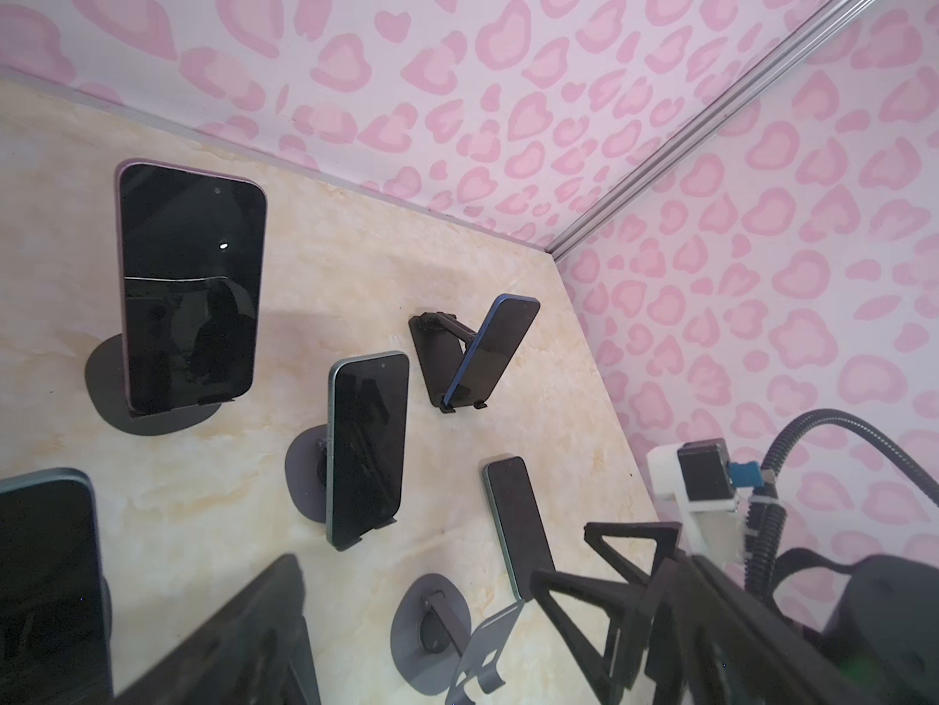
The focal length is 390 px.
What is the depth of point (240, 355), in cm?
27.9
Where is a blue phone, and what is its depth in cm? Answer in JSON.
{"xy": [493, 346], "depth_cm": 43.6}
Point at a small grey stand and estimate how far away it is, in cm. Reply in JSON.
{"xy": [438, 657], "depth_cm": 35.5}
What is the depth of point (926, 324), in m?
0.528
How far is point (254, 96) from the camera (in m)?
0.430
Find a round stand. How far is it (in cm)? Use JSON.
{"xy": [105, 361], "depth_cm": 28.8}
